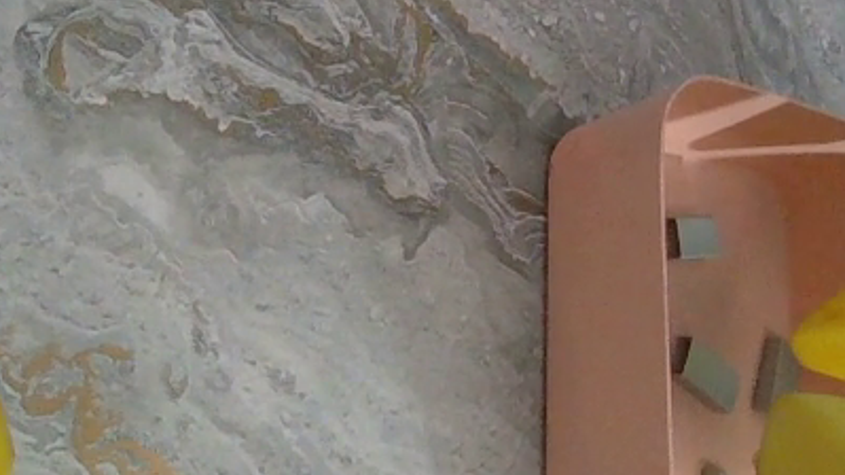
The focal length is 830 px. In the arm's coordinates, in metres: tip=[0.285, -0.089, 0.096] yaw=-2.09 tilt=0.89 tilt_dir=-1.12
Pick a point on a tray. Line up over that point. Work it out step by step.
Tray: pixel (606, 361)
Where the gripper would land: (138, 399)
Gap right in the image ≈ 0.101 m
Gap up in the image ≈ 0.006 m
Image right, in the arm's axes = (cos(yaw), sin(yaw)) = (cos(-2.09), sin(-2.09)) = (-0.496, -0.868)
Image up, in the arm's axes = (-sin(yaw), cos(yaw)) = (0.868, -0.496)
Move = gap right × image right + gap up × image up = 0.101 × (-0.496, -0.868) + 0.006 × (0.868, -0.496) = (-0.045, -0.091) m
Target = tip + move = (0.285, -0.089) + (-0.045, -0.091) = (0.240, -0.180) m
Distance to move = √((-0.045)² + (-0.091)²) = 0.102 m
Lined up before moving (within 0.02 m)? 0.102 ≥ 0.02, so no
